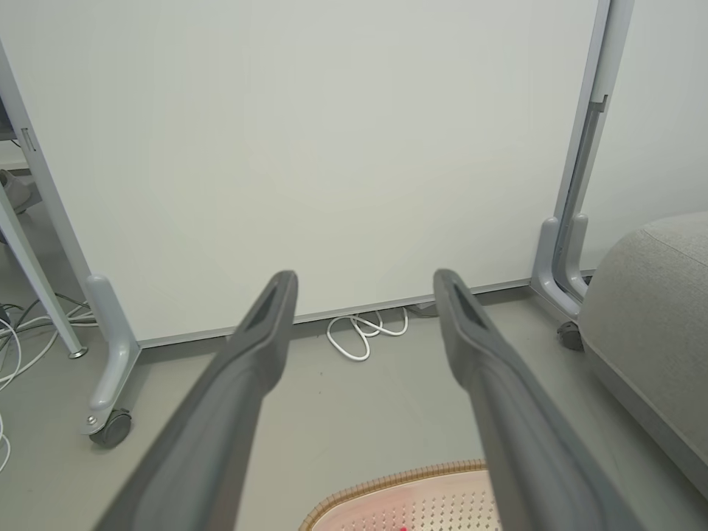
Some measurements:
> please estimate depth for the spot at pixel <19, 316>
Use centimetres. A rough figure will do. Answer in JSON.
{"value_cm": 95}
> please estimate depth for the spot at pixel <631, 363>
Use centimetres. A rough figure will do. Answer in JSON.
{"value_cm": 53}
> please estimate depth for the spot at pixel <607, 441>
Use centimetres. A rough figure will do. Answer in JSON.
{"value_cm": 58}
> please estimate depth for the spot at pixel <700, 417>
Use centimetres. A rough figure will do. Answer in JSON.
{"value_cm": 42}
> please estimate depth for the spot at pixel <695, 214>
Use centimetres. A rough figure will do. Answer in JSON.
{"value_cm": 54}
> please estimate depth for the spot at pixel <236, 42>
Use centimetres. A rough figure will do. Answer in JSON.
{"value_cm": 54}
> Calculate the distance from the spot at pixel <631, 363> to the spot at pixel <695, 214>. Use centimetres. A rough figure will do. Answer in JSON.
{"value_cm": 27}
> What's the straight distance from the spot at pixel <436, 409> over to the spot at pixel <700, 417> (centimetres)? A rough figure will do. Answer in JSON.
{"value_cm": 39}
